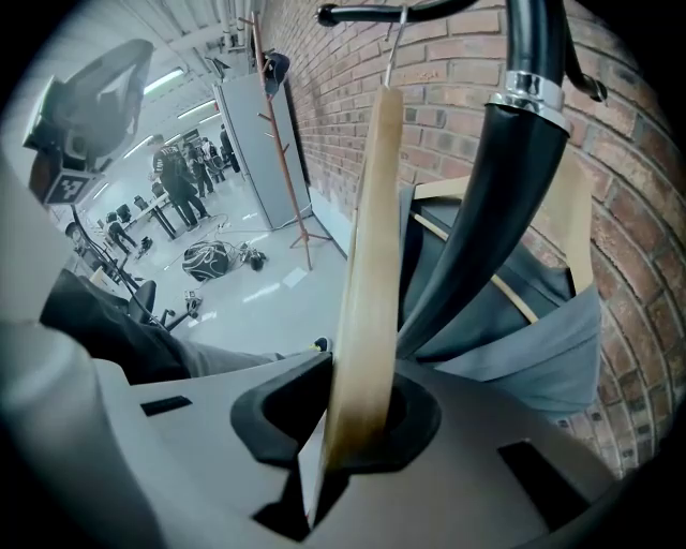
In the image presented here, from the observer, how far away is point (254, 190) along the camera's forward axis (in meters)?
1.350

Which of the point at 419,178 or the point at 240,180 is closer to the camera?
the point at 419,178

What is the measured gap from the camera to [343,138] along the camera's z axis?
68.1 cm

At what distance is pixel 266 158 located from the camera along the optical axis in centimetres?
120.9

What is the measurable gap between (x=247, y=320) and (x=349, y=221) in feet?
3.365

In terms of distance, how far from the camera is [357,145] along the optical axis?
2.012 ft

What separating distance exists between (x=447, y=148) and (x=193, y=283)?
2138 millimetres

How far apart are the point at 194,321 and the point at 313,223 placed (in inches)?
59.16

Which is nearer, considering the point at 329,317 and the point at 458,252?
the point at 458,252

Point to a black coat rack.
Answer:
(505, 204)

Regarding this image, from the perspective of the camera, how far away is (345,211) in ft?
3.503

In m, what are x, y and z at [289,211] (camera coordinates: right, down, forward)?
(-0.582, -0.662, 1.688)

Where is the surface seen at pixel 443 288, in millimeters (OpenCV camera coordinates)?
(96, 17, 140)

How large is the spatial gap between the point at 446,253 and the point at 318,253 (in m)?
1.353

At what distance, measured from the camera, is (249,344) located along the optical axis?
0.957 metres

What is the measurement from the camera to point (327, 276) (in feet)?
4.154

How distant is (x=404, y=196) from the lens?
0.804ft

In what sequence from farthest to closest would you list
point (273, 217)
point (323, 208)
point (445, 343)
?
point (273, 217) > point (323, 208) > point (445, 343)
